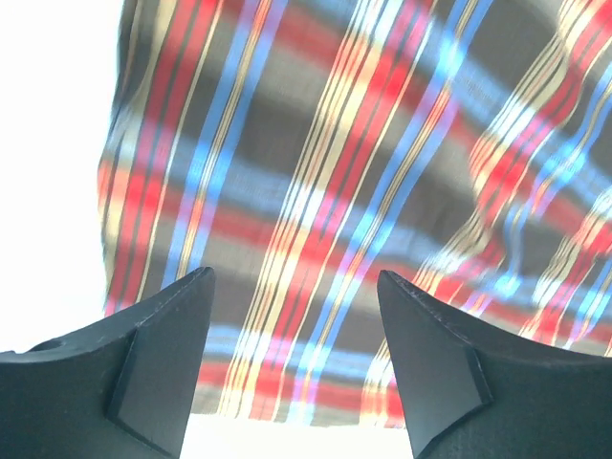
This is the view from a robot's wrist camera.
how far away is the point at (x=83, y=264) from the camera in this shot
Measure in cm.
22.7cm
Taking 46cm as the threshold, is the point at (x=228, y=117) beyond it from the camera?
nope
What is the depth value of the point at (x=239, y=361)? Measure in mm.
283mm
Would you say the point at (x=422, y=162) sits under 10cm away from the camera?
nope
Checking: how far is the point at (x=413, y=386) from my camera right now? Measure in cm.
10.6cm
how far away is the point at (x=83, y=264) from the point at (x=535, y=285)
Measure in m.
0.341m
